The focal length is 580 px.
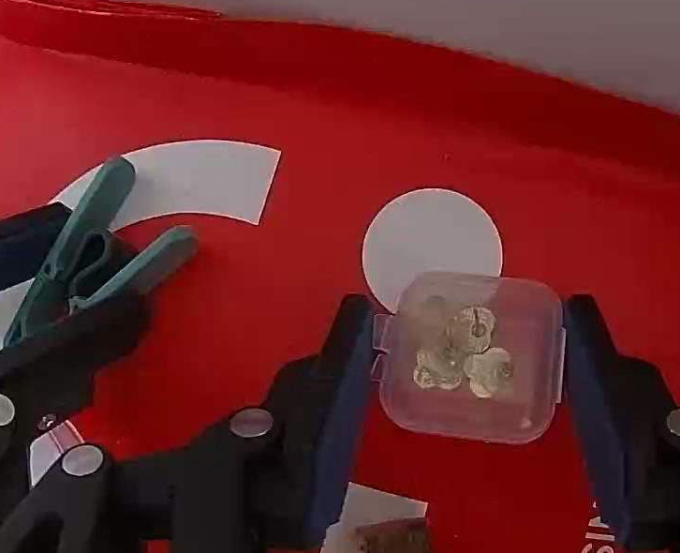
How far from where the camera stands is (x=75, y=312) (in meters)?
0.135

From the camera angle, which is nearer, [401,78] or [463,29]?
[463,29]

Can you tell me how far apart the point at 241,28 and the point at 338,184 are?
48mm

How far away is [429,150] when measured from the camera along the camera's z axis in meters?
0.141

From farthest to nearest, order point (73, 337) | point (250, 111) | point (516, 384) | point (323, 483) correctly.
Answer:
point (250, 111), point (73, 337), point (516, 384), point (323, 483)

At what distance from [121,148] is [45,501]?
0.113 meters

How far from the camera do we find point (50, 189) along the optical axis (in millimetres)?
160

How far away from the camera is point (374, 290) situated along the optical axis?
13.9cm

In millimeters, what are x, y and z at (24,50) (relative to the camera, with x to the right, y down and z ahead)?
(-115, -70, 171)

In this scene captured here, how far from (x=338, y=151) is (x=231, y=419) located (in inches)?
3.22

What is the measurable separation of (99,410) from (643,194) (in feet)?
0.503

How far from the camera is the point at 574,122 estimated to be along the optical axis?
0.407 feet

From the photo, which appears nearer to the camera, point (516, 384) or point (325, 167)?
point (516, 384)

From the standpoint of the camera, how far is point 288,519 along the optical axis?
7.3 cm

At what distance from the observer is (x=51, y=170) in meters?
0.160

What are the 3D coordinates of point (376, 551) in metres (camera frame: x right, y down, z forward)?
(0.006, 0.065, 0.126)

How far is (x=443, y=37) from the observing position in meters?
0.117

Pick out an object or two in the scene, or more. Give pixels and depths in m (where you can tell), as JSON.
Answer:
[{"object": "cardboard box", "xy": [563, 168], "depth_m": 0.134}, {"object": "small clear plastic case", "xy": [474, 365]}]
